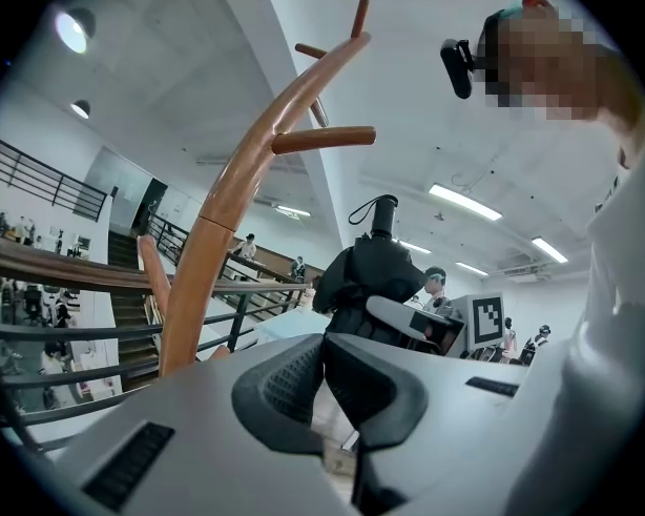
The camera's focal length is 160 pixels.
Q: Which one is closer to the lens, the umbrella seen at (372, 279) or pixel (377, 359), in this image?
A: Pixel (377, 359).
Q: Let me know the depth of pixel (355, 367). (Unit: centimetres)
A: About 7.2 cm.
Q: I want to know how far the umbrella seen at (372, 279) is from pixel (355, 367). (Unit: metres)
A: About 0.125 m.
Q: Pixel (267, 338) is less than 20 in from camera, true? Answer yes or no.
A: No.
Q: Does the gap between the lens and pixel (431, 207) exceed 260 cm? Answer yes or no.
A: Yes.
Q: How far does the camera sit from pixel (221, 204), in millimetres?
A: About 106 mm.
